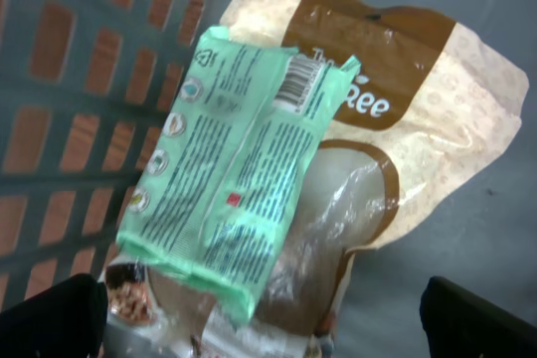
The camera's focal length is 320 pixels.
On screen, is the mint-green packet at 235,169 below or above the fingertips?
In the image, the mint-green packet at 235,169 is above the fingertips.
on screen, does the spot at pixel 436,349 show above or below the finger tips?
The spot at pixel 436,349 appears below the finger tips in the photo.
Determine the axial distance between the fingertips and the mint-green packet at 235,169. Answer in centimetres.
Still 5.5cm.
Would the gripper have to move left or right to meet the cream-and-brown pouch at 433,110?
The cream-and-brown pouch at 433,110? right.
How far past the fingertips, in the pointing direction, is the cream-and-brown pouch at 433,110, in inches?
I'd say 2.6in.
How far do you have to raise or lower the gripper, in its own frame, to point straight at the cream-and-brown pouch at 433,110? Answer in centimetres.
It's 3.8cm up.
